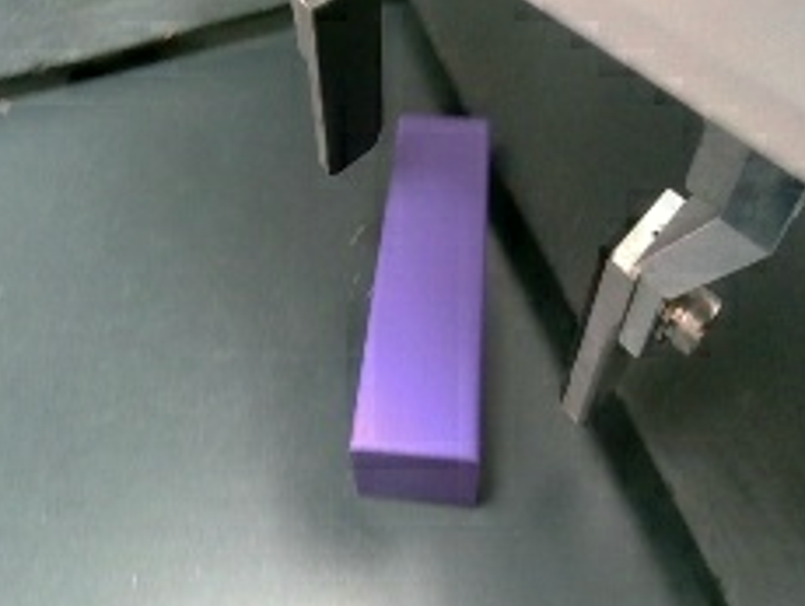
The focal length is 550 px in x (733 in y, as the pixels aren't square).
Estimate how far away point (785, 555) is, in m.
0.12
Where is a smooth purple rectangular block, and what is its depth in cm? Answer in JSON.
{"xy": [418, 429], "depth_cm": 13.6}
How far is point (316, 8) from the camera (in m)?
0.14
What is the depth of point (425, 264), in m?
0.16
